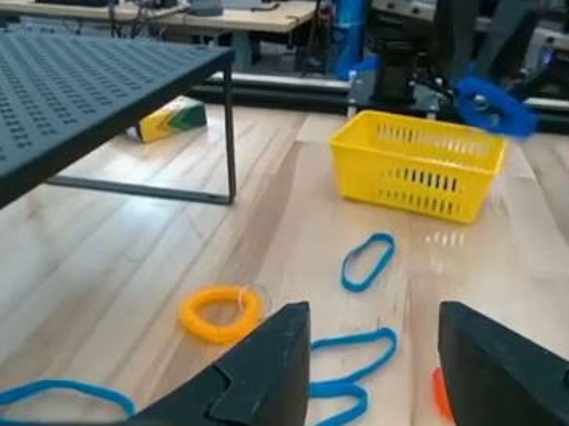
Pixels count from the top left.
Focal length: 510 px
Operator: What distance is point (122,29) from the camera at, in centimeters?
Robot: Maybe 198.4cm.
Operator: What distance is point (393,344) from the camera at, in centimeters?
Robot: About 30.8cm.
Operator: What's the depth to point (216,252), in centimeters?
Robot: About 40.8cm.
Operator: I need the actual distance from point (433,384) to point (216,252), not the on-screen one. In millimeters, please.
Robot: Around 198mm, point to point.
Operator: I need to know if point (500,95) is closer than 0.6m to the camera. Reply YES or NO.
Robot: YES
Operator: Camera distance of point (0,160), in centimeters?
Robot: About 21.2cm.
